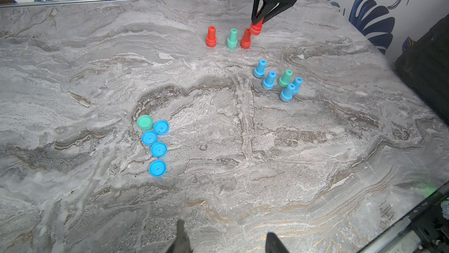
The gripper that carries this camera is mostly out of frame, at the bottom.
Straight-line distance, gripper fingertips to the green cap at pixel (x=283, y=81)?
14.8 inches
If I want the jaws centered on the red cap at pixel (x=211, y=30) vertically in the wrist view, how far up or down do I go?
up: 5.1 inches
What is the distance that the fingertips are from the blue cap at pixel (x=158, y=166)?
8.6 inches
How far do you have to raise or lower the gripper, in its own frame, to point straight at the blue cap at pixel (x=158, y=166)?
down: 2.7 inches
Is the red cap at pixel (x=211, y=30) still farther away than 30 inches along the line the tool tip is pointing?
no
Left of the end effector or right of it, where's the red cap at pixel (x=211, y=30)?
left
